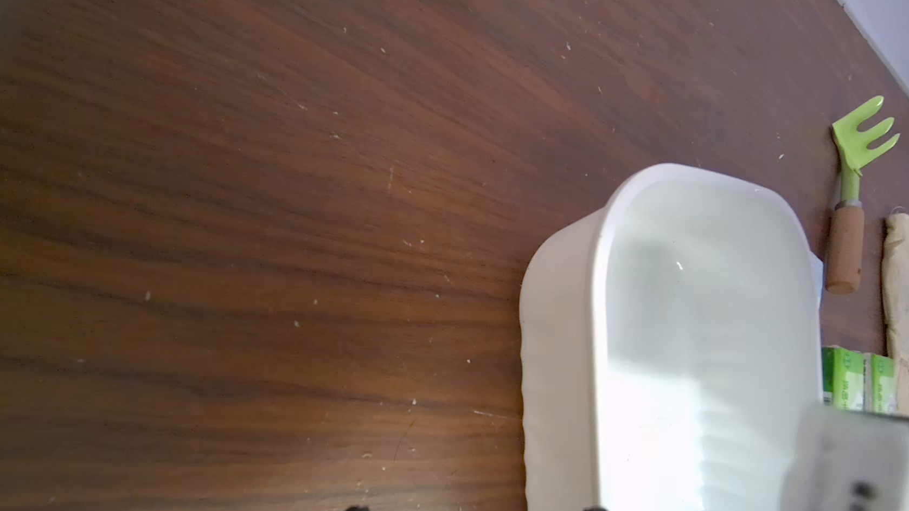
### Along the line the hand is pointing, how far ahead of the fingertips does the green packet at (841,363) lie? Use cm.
That'd be 19.2 cm.

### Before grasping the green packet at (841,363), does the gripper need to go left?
no

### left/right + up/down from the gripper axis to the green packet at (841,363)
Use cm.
It's 30.2 cm right and 9.4 cm down in the gripper's frame.

